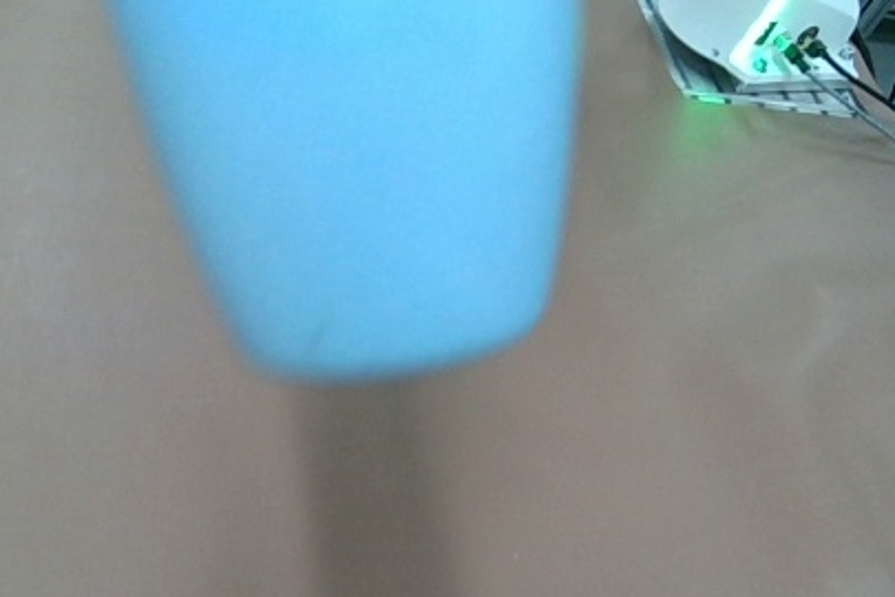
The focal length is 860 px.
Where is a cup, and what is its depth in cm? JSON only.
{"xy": [350, 89], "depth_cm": 13.6}
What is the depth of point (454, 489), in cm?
54.4
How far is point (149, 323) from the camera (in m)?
0.560
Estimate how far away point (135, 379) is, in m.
0.536
